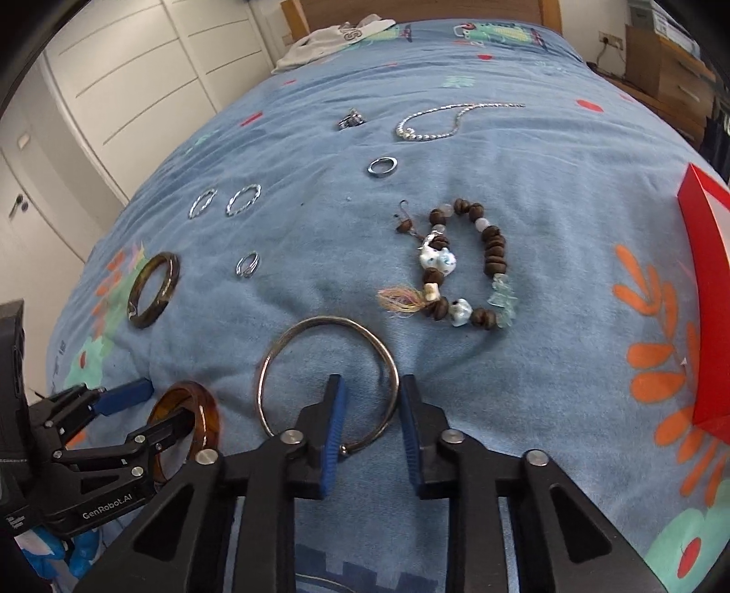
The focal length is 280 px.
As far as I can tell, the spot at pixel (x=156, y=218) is 277 millimetres from the camera.
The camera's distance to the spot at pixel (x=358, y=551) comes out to 80 millimetres.
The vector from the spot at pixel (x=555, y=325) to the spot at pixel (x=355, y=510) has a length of 111 millimetres.
